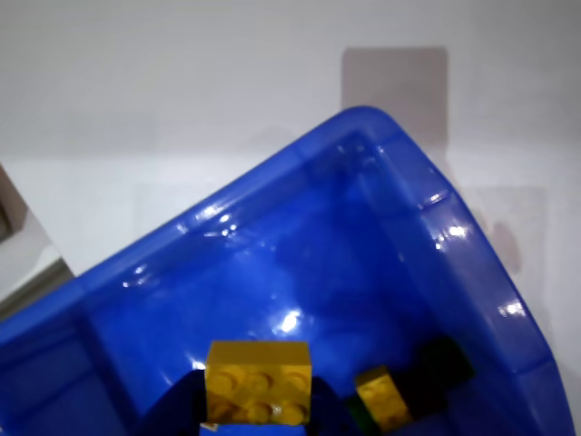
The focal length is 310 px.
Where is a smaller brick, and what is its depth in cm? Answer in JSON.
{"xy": [384, 394], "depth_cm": 15.3}
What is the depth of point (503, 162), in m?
0.152
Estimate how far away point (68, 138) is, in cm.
19.0
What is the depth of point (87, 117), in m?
0.187
